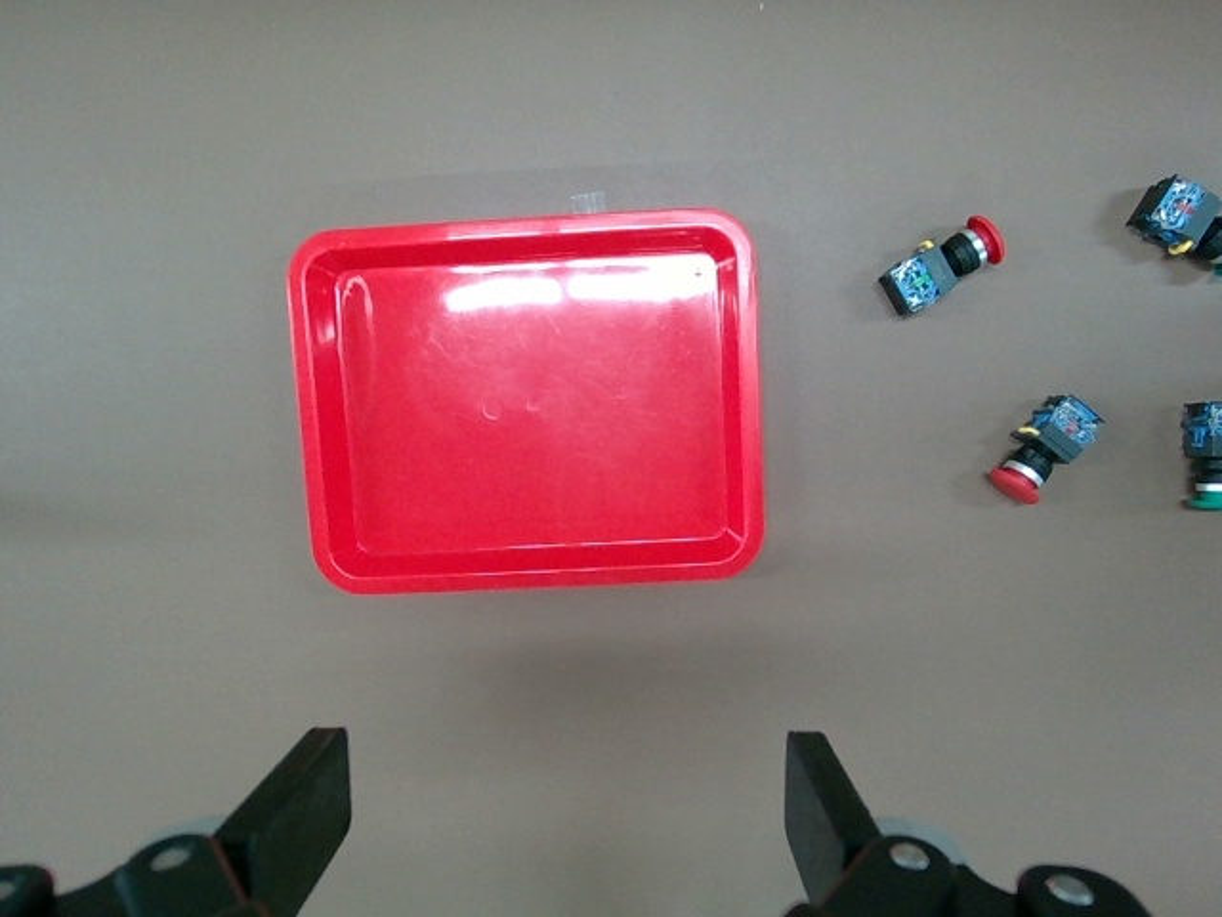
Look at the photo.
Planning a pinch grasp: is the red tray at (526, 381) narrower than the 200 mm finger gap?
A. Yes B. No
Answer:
B. No
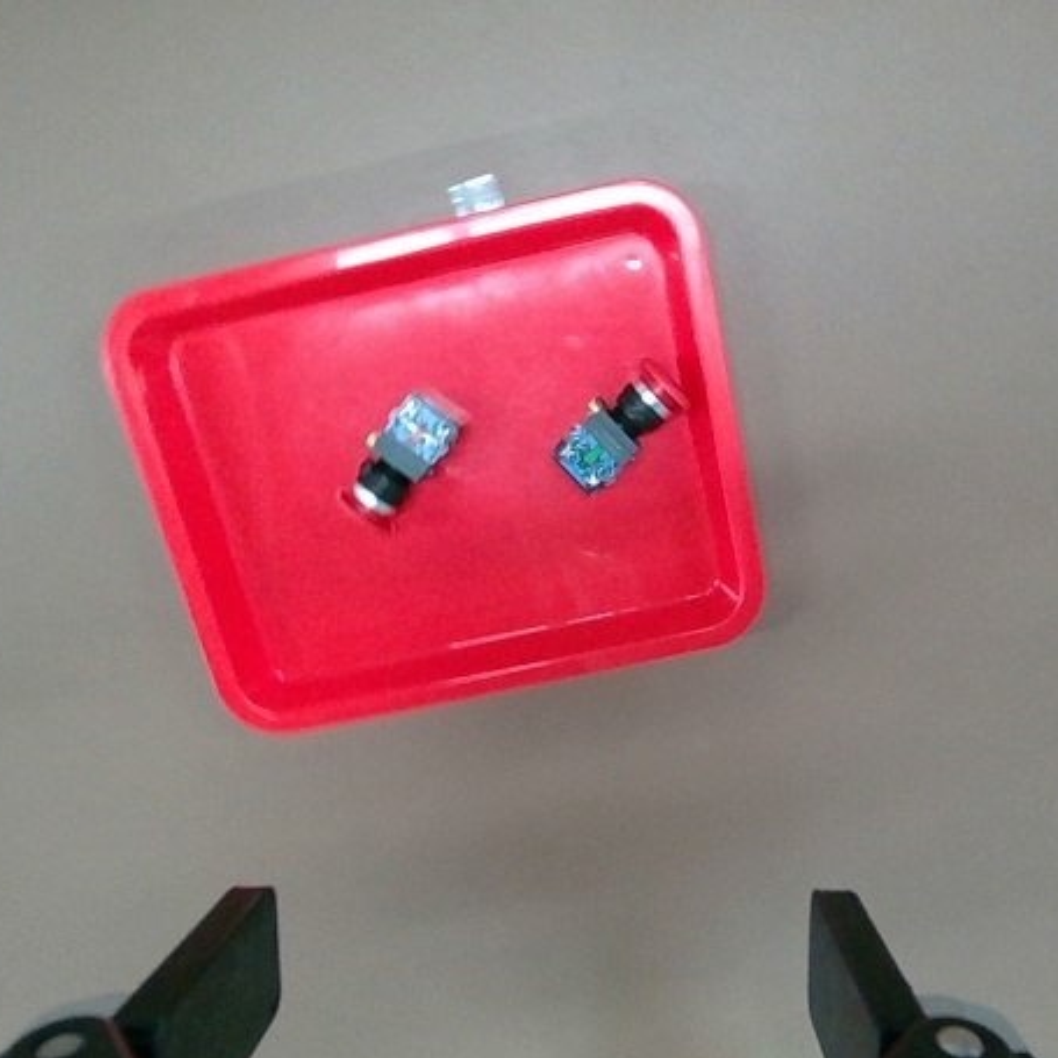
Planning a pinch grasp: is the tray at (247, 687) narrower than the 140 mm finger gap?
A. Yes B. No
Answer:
B. No
